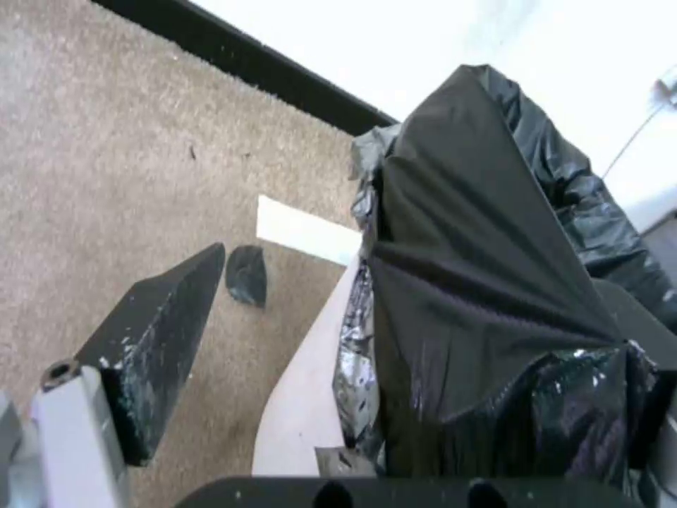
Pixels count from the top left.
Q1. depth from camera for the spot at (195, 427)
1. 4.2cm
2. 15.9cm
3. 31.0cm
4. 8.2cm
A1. 3. 31.0cm

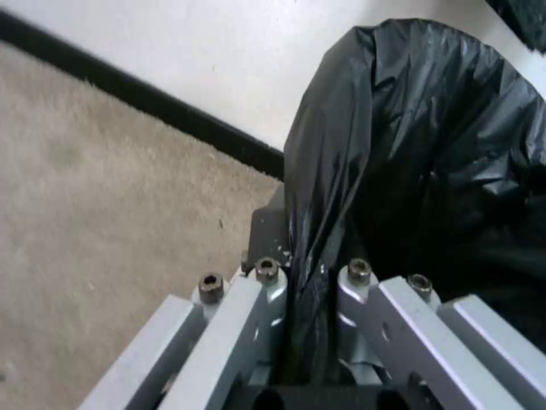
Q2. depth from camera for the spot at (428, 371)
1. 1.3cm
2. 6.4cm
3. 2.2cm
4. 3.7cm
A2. 2. 6.4cm

